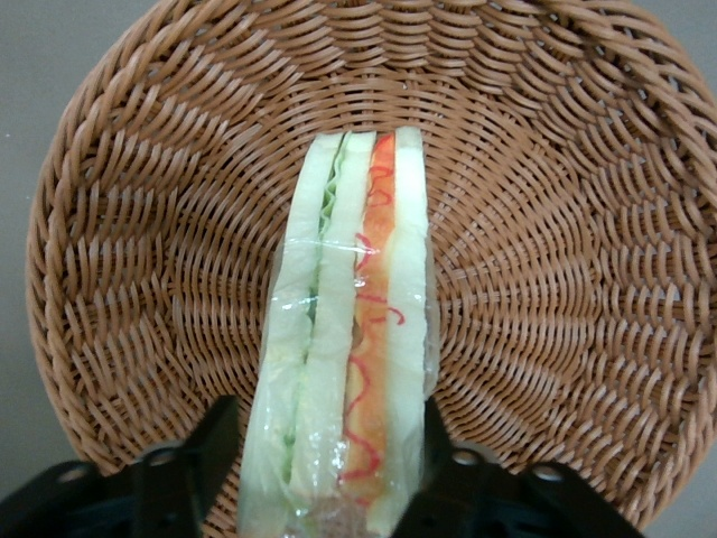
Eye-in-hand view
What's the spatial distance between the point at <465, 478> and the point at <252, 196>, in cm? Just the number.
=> 15.5
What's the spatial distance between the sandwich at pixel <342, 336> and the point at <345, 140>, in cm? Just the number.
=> 8.9
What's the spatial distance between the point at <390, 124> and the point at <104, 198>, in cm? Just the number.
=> 12.8
